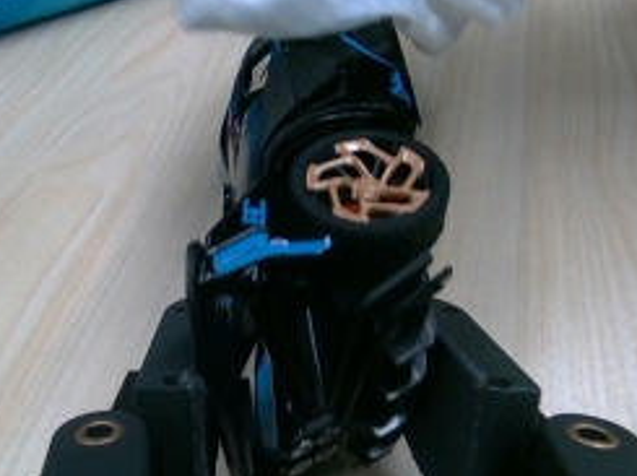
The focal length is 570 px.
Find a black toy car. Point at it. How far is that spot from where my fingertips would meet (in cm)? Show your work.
Where the fingertips would meet: pixel (308, 339), depth ≈ 11.4 cm
Black toy car: pixel (310, 287), depth ≈ 6.8 cm
Forward = object depth - fingertip depth = 6.8 - 11.4 = -4.6 cm
Right of the fingertips ≈ -0.3 cm
Down from the fingertips ≈ -0.9 cm
Total distance = √(forward² + right² + down²) = √((-4.6)² + (-0.3)² + (-0.9)²) = 4.7 cm
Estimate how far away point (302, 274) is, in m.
0.067
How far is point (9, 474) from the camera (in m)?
0.124
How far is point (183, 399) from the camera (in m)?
0.069
